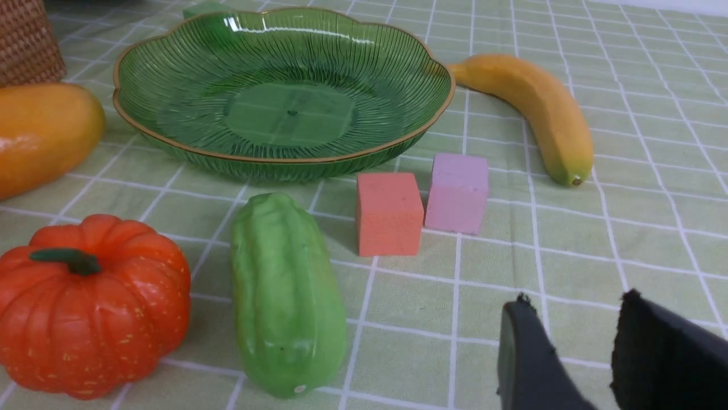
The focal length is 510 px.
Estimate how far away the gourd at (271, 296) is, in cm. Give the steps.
Real span ≈ 4.8 cm
Endpoints: (232, 301), (338, 288)
Span in pixels = √((338 - 232)² + (301 - 288)²) = 107 px
Depth = focal length · real span / span in pixels = 510 · 4.8 / 107 = 22.9 cm
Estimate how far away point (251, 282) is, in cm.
23.2
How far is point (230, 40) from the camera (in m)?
0.464
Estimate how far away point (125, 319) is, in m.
0.203
